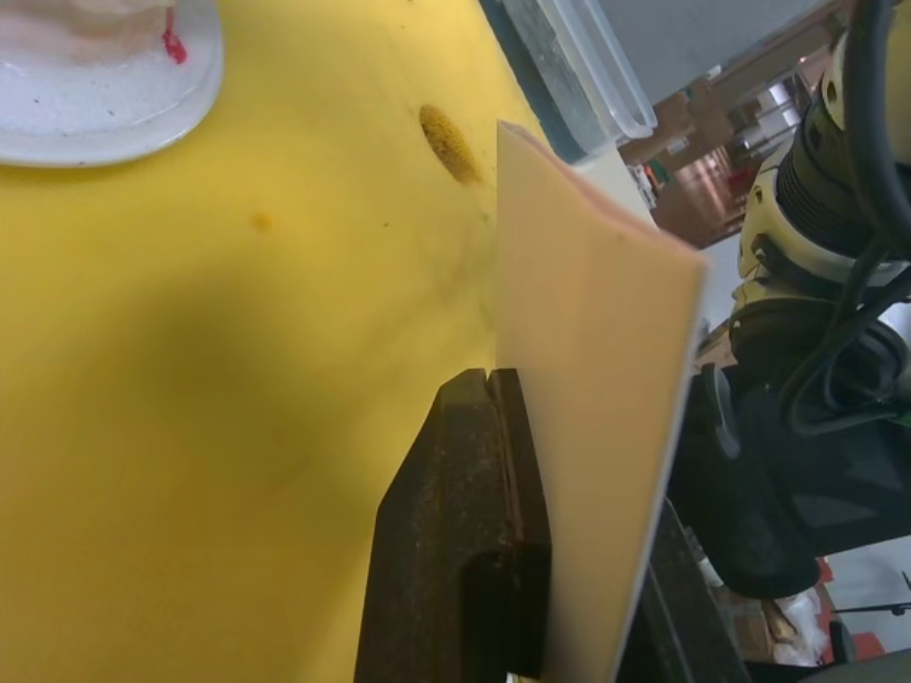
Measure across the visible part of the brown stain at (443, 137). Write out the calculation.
Real size ≈ 4.0 cm
Endpoints: (423, 106), (474, 182)
Size in the image = √((474 − 423)² + (182 − 106)²) = 92 px
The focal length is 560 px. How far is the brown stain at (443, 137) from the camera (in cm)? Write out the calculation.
Distance = focal length × real size ÷ size in the image = 560 × 4.0 ÷ 92 = 24.3 cm
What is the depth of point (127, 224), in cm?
12.1
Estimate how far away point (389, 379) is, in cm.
16.4
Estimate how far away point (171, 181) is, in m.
0.133
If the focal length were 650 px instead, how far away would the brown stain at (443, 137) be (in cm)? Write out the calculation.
Distance = focal length × real size ÷ size in the image = 650 × 4.0 ÷ 92 = 28.3 cm
